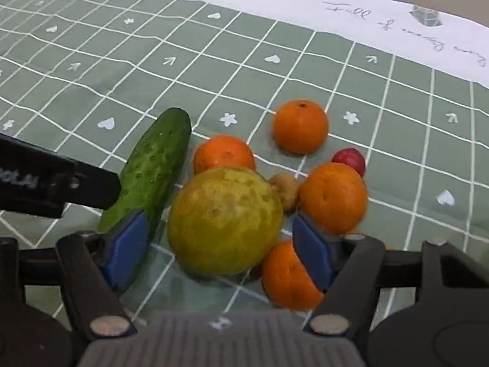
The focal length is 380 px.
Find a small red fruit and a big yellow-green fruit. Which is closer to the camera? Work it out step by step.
Small red fruit: pixel (352, 158), depth: about 25.4 cm
Big yellow-green fruit: pixel (225, 216), depth: about 19.3 cm
Compare the depths: 19.3 < 25.4
Closer: big yellow-green fruit
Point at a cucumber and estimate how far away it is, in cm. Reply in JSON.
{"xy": [152, 167], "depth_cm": 24.7}
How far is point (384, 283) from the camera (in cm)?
8.4
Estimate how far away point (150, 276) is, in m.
0.229
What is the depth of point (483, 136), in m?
0.292
